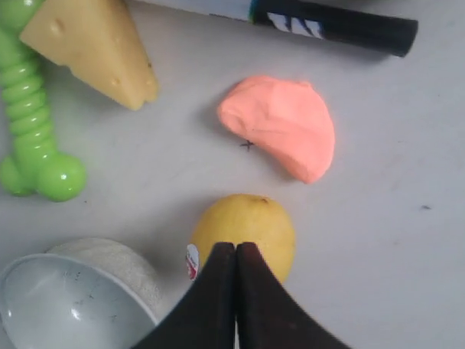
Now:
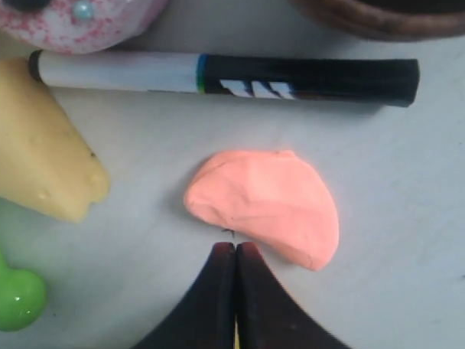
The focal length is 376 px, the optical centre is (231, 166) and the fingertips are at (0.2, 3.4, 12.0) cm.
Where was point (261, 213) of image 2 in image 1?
[276, 129]
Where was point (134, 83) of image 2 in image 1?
[200, 5]
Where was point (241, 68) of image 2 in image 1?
[285, 6]
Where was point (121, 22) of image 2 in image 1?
out of view
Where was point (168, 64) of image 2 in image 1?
out of view
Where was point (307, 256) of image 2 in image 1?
[304, 170]
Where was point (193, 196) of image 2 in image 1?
[226, 107]
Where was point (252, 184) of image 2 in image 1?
[274, 104]
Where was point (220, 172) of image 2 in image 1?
[250, 92]
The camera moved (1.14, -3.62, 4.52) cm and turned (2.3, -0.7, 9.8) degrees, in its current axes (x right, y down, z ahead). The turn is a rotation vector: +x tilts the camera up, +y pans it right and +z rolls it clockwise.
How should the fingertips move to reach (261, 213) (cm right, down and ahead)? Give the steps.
In image 1: (276, 129)
Lens distortion: small
Without the rotation = (276, 129) rotated by (-2.3, 0.7, -9.8) degrees = (275, 137)
Disparity in y = 137 - 213 = -76 px
Pixels from centre = 137 - 166 = -29 px
Depth = (focal length * move down - pixels from centre * move ahead) / disparity = (376 * (-3.62) - (-29) * 4.52) / (-76) = (-1361.12 - (-131.08)) / (-76) = -1230.04 / (-76) = 16.2 cm
Right of the camera = (x - centre x) * depth / focal length = (261 - 231) * 16.2 / 376 = 1.3 cm
Down from the camera = (y - centre y) * depth / focal length = (213 - 166) * 16.2 / 376 = 2.0 cm
Offset = (right, down, depth) - fingertips = (1.3, 2.0, 16.2) - (0.2, 3.4, 12.0) = (1.1, -1.4, 4.2) cm
Between the fingers? no
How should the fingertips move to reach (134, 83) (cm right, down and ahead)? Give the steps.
In image 1: (200, 5)
Lens distortion: small
Without the rotation = (200, 5) rotated by (-2.3, 0.7, -9.8) degrees = (180, 30)
Disparity in y = 30 - 83 = -53 px
Pixels from centre = 30 - 166 = -136 px
Depth = (focal length * move down - pixels from centre * move ahead) / disparity = (376 * (-3.62) - (-136) * 4.52) / (-53) = (-1361.12 - (-614.72)) / (-53) = -746.4 / (-53) = 14.1 cm
Right of the camera = (x - centre x) * depth / focal length = (134 - 231) * 14.1 / 376 = -3.6 cm
Down from the camera = (y - centre y) * depth / focal length = (83 - 166) * 14.1 / 376 = -3.1 cm
Offset = (right, down, depth) - fingertips = (-3.6, -3.1, 14.1) - (0.2, 3.4, 12.0) = (-3.8, -6.5, 2.1) cm
Between the fingers? no
